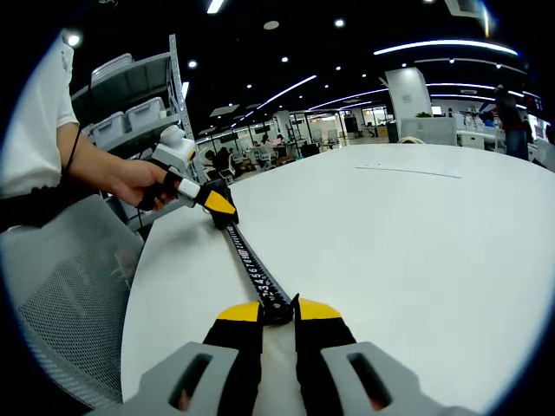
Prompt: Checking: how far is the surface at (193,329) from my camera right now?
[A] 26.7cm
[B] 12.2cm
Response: [B]

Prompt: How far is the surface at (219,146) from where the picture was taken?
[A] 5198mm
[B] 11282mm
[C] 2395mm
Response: [A]

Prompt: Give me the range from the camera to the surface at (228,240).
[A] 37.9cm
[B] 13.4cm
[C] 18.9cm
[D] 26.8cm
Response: [D]

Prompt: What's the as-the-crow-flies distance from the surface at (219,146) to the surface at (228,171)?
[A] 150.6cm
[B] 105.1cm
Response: [A]

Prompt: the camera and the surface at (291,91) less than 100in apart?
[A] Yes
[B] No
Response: [B]

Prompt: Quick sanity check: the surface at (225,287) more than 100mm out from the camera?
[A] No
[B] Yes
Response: [B]

